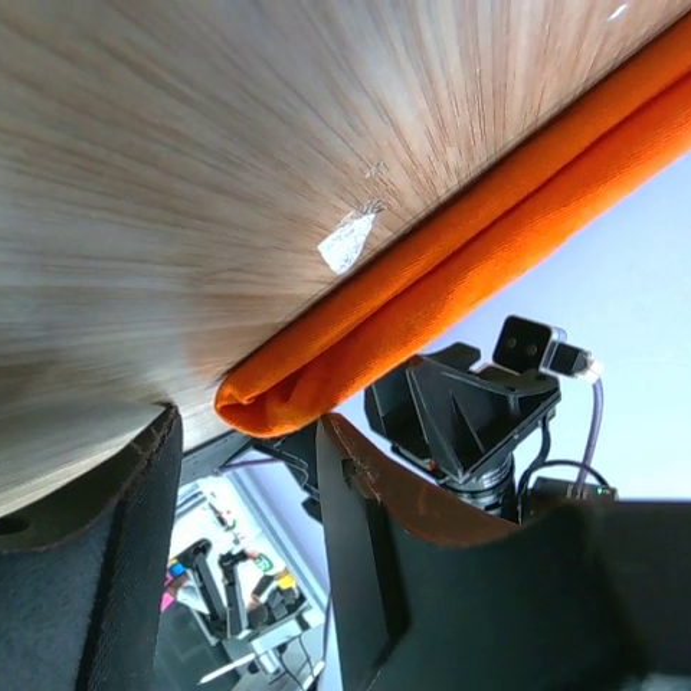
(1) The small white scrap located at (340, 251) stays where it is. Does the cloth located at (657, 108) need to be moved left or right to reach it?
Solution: left
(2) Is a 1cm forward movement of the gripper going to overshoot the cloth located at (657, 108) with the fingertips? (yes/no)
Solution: no
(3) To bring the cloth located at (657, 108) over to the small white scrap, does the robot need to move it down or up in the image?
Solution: down
